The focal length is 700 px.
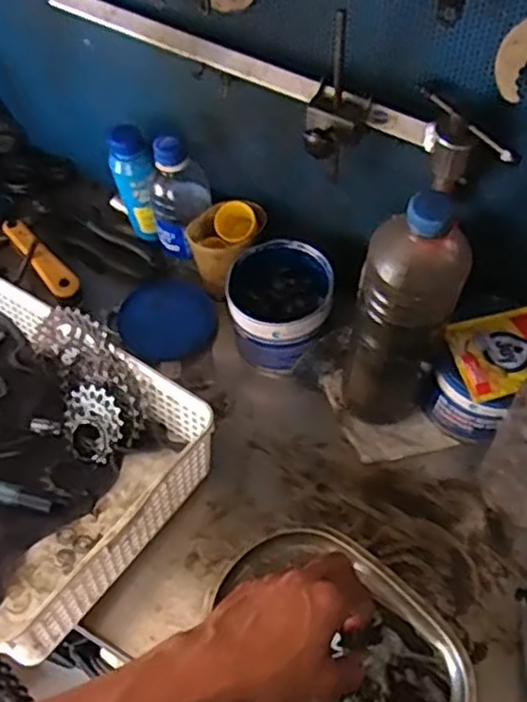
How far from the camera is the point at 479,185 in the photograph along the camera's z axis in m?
0.567

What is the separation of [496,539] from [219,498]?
0.816 ft

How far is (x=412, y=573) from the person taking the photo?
0.600 meters

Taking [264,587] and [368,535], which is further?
[368,535]

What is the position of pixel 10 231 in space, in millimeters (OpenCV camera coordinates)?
(-282, -134, 793)

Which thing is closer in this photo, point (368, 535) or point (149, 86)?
point (368, 535)

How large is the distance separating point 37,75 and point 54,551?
1.692 ft

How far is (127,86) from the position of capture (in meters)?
0.712

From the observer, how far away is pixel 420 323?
52.9cm

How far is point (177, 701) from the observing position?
1.313 ft

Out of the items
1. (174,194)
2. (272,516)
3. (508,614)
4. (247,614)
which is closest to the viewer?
(247,614)

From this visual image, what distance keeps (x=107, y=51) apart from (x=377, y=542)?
1.733 ft

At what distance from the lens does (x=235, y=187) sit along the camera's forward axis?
0.714 meters

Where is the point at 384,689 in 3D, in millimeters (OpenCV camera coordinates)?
(95, 266, 544)

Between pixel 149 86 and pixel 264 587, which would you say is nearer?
pixel 264 587

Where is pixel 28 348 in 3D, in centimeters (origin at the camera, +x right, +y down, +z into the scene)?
(-24.0, -0.2, 72.3)

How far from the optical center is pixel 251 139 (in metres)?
0.689

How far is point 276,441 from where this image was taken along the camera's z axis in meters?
0.672

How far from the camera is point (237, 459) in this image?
668 millimetres

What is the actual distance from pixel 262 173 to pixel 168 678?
1.545ft

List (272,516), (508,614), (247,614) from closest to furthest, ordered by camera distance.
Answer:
(247,614) < (508,614) < (272,516)

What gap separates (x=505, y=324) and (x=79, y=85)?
506 millimetres

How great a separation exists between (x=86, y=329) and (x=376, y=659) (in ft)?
1.248
